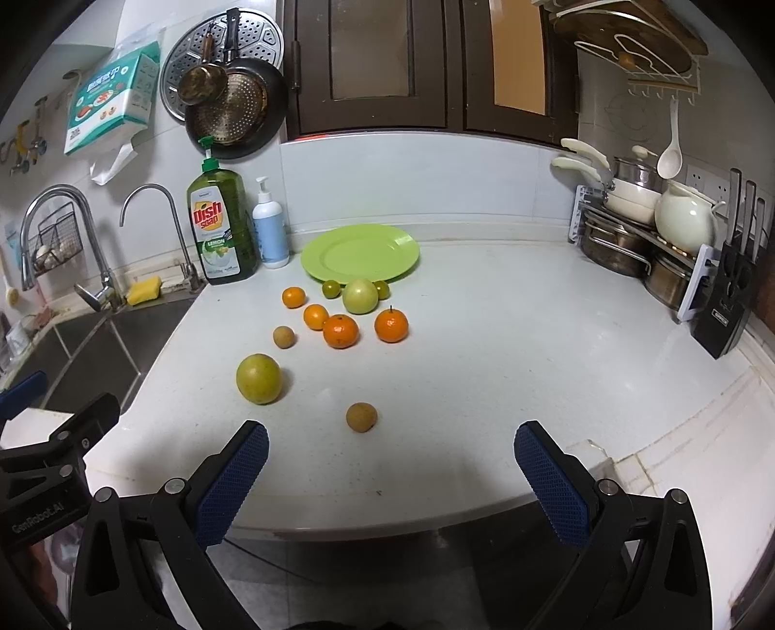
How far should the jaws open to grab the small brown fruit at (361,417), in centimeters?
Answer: Around 2.7 cm across.
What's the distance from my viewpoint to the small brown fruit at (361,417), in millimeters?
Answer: Maybe 251 mm.
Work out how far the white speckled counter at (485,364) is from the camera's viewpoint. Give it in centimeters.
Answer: It's 32.9 cm away.
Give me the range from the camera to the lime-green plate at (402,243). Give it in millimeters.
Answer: I'd estimate 569 mm.
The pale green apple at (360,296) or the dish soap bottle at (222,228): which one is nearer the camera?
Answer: Closer: the pale green apple
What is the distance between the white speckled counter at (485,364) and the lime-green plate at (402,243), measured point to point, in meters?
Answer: The distance is about 0.332 m.
